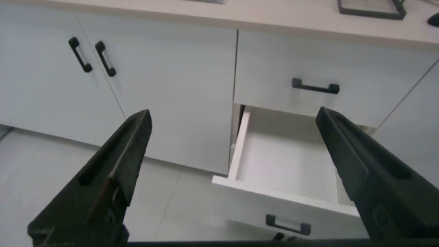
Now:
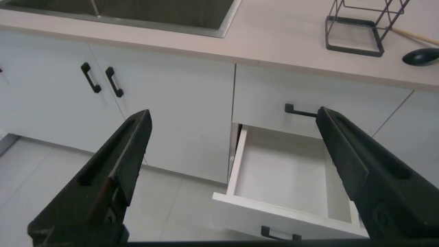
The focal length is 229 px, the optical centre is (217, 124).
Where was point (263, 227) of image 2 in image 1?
[268, 216]
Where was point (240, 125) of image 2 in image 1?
[242, 107]
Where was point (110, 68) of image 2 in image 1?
[101, 42]
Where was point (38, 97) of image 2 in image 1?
[26, 80]
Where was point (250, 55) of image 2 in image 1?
[253, 18]
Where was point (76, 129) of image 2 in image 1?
[68, 117]
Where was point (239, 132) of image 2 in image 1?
[241, 114]
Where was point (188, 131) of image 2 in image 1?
[187, 115]
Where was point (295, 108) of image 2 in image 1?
[303, 83]
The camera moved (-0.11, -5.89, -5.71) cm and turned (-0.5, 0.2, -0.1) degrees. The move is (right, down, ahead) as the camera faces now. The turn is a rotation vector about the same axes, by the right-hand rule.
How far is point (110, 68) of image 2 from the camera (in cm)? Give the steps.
In image 1: (101, 42)
Lens distortion: small
Corrected for the turn = (101, 42) rotated by (0.5, -0.2, 0.1) degrees = (100, 39)
Parallax in y = 39 - 68 = -29 px
Pixels from centre = 39 - 124 = -85 px
Depth = (focal length · move down - pixels from centre · move ahead) / parallax = (229 · (-5.89) - (-85) · (-5.71)) / (-29) = (-1348.81 - 485.35) / (-29) = -1834.16 / (-29) = 63.2 cm
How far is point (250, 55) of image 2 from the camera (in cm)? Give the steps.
In image 1: (253, 18)
Lens distortion: small
Corrected for the turn = (253, 18) rotated by (0.5, -0.2, 0.1) degrees = (253, 16)
Parallax in y = 16 - 55 = -39 px
Pixels from centre = 16 - 124 = -108 px
Depth = (focal length · move down - pixels from centre · move ahead) / parallax = (229 · (-5.89) - (-108) · (-5.71)) / (-39) = (-1348.81 - 616.68) / (-39) = -1965.49 / (-39) = 50.4 cm
